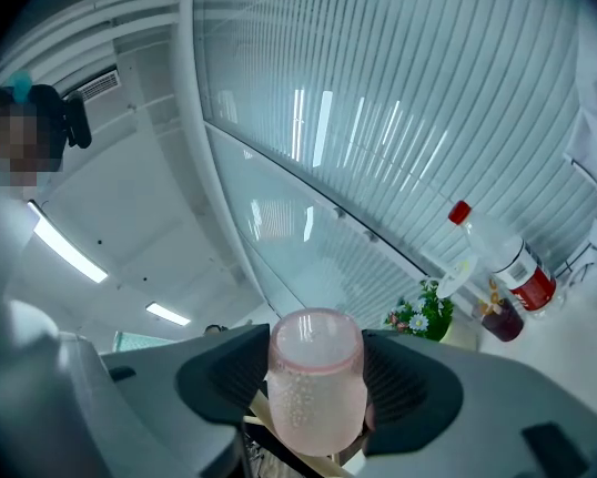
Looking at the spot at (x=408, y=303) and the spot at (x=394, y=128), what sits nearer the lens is the spot at (x=394, y=128).
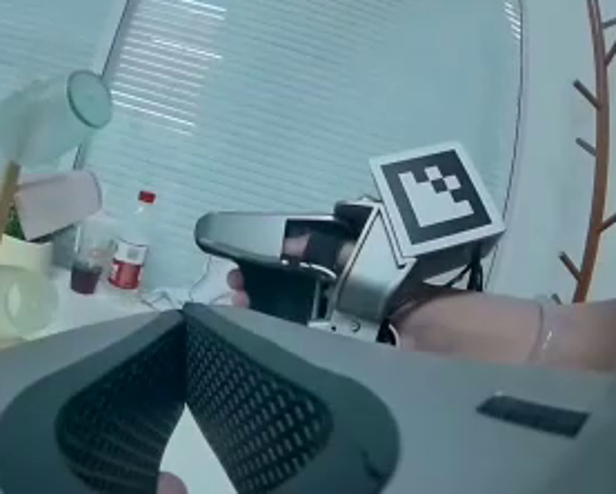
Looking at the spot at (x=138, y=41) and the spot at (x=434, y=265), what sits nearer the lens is the spot at (x=434, y=265).
